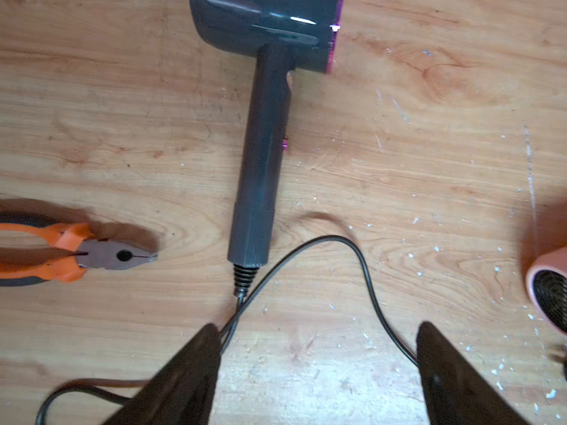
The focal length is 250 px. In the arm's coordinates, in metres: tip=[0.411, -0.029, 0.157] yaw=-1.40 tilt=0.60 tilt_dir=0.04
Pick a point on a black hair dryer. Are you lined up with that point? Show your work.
Black hair dryer: at (270, 18)
Where the gripper would land if lowered straight down: (302, 271)
Gap right in the picture ≈ -0.026 m
Gap up in the picture ≈ 0.176 m
Picture right, in the arm's axes = (cos(yaw), sin(yaw)) = (cos(-1.40), sin(-1.40)) = (0.170, -0.985)
Picture up, in the arm's axes = (-sin(yaw), cos(yaw)) = (0.985, 0.170)
Move = gap right · picture right + gap up · picture up = -0.026 · (0.170, -0.985) + 0.176 · (0.985, 0.170) = (0.169, 0.056) m
Goal = tip + move = (0.411, -0.029) + (0.169, 0.056) = (0.580, 0.027) m
Distance to move = √(0.169² + 0.056²) = 0.178 m
Lined up (within 0.02 m)? 0.178 ≥ 0.02, so no
